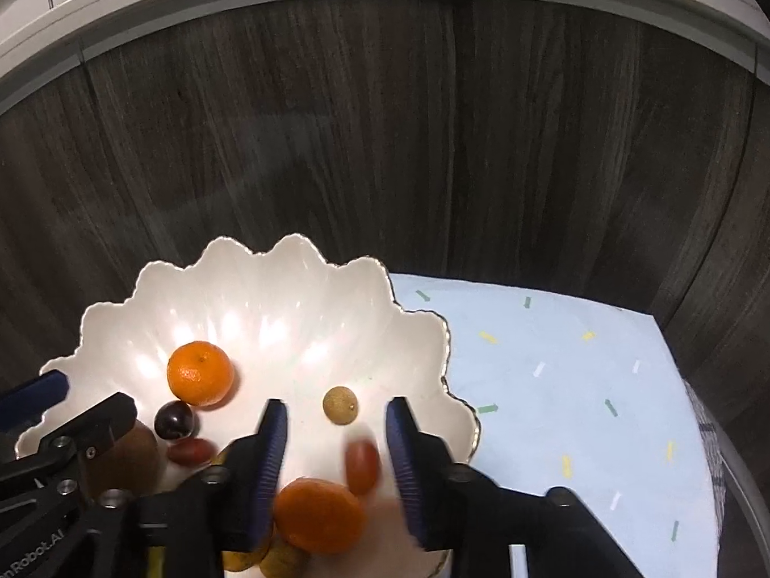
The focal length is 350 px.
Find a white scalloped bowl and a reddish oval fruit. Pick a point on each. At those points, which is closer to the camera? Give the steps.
White scalloped bowl: pixel (303, 325), depth ≈ 25.6 cm
Reddish oval fruit: pixel (360, 456), depth ≈ 18.8 cm
Depths: 18.8 < 25.6
Answer: reddish oval fruit
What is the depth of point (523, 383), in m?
0.22
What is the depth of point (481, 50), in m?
0.31
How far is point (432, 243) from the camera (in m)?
0.58
